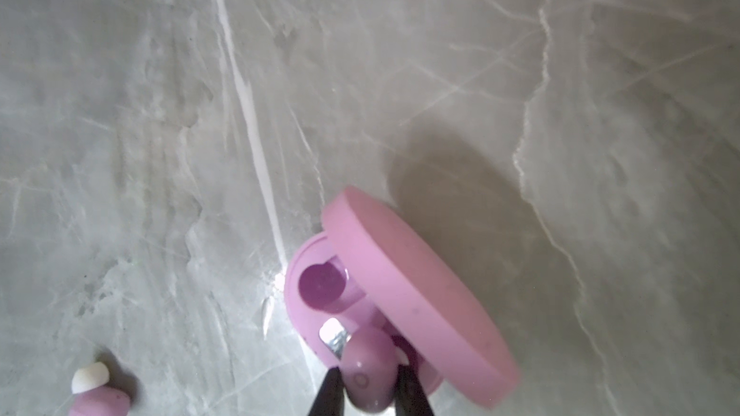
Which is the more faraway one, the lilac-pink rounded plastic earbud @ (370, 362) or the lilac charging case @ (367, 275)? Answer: the lilac-pink rounded plastic earbud
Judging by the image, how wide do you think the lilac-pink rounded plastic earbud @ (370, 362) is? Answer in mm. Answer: ~15 mm
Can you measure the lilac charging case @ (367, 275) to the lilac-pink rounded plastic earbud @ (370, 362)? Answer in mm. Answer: ~33 mm
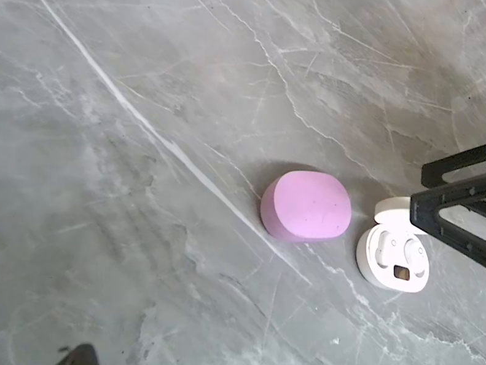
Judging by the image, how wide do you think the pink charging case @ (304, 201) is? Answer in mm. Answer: ~41 mm
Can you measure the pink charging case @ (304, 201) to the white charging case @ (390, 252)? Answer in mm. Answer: ~80 mm
